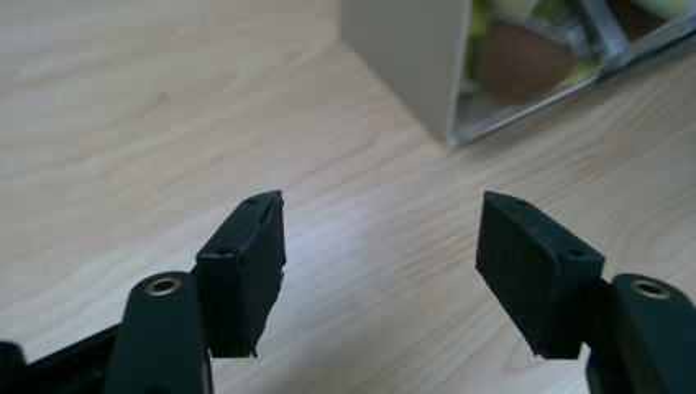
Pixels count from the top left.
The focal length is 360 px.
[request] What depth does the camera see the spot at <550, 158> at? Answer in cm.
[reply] Depth: 20.7 cm.
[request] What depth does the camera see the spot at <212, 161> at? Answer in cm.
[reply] Depth: 19.2 cm.
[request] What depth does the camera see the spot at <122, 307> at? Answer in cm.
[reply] Depth: 15.0 cm.
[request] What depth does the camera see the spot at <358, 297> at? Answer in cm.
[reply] Depth: 15.8 cm.
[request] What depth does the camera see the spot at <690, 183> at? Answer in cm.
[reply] Depth: 20.2 cm.
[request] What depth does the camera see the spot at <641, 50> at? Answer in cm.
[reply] Depth: 13.3 cm.
